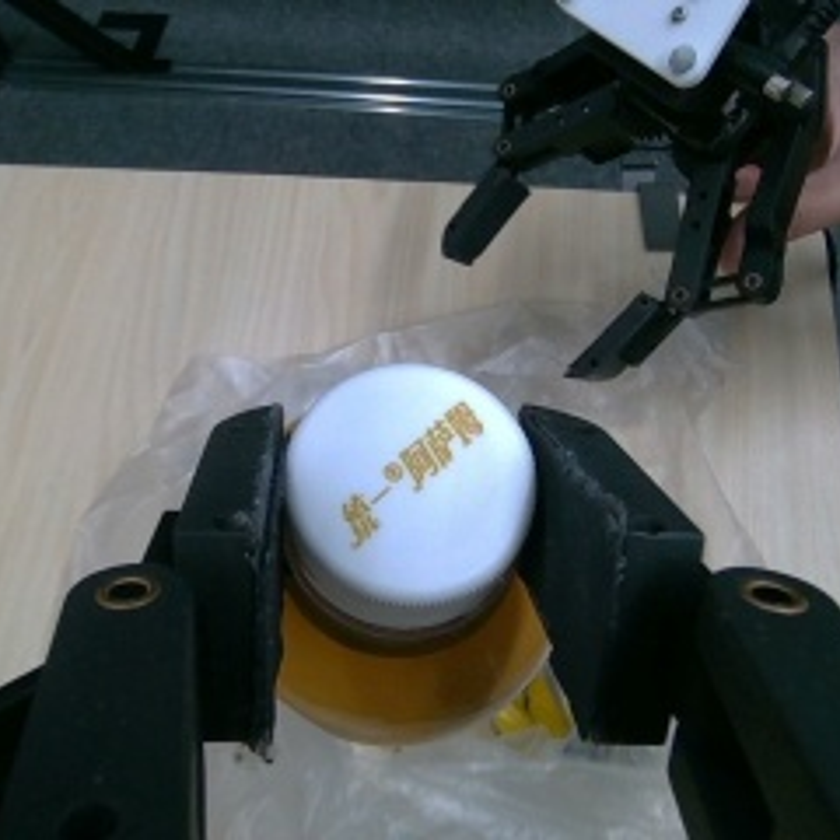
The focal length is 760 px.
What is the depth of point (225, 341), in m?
0.416
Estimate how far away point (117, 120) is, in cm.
139.9
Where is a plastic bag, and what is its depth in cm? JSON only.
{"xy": [467, 785], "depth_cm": 31.4}
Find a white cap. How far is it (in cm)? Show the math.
Position in the image: (411, 488)
Edges: (411, 365), (411, 628)
Size in pixels = 628 - 365 = 263 px
True size: about 3.3 cm
Distance = focal length * true size / size in pixels = 760 * 3.3 / 263 = 9.5 cm
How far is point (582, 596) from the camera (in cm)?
8.2
